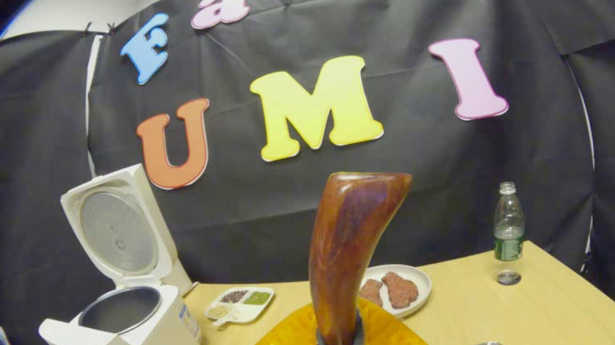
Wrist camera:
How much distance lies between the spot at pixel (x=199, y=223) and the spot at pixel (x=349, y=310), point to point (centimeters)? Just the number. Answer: 78.4
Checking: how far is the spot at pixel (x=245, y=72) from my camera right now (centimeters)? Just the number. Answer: 75.9
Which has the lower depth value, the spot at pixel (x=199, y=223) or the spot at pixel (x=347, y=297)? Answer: spot at pixel (x=347, y=297)
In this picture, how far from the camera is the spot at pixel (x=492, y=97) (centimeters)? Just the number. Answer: 58.5
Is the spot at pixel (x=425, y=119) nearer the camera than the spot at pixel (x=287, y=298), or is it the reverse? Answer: spot at pixel (x=287, y=298)
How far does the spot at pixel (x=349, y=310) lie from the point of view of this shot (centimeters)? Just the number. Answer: 8.6
